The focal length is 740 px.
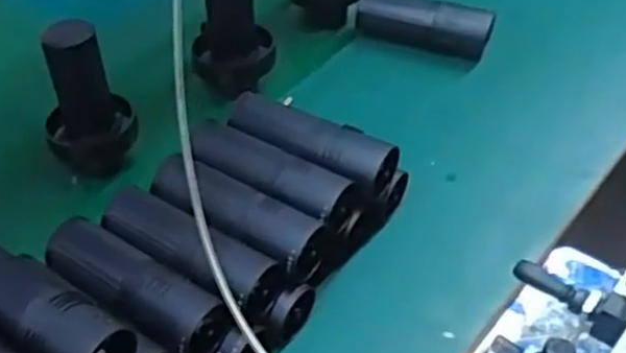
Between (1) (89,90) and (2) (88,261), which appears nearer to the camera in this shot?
(2) (88,261)

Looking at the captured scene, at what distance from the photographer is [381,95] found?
0.949 m

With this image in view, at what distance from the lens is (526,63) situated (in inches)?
39.26

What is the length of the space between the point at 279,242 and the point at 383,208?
15.5 cm

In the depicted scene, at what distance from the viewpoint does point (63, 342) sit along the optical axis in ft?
1.539

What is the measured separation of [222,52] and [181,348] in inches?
17.63

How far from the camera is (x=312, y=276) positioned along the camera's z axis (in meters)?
0.655

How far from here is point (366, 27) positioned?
102.3 cm

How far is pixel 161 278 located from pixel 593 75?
0.642 m

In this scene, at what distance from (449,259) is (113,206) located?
1.077 ft

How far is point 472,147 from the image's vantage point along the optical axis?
88.9cm

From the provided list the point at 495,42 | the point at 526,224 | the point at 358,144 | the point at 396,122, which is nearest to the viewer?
the point at 358,144

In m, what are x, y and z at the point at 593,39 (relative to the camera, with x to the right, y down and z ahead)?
(0.352, -0.171, 1.037)

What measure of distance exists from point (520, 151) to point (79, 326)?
582mm

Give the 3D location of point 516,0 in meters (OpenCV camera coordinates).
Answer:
(0.276, -0.239, 1.112)

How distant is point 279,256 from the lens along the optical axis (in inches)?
23.97

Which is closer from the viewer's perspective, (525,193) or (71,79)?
(71,79)

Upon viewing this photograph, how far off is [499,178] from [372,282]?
0.211 metres

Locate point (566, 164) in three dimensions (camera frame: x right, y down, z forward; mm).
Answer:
(276, -10, 877)

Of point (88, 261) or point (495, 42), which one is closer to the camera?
point (88, 261)

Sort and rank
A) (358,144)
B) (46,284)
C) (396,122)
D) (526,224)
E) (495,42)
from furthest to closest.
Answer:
(495,42) → (396,122) → (526,224) → (358,144) → (46,284)

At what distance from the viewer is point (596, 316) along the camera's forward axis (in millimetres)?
581

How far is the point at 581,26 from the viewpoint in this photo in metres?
1.063
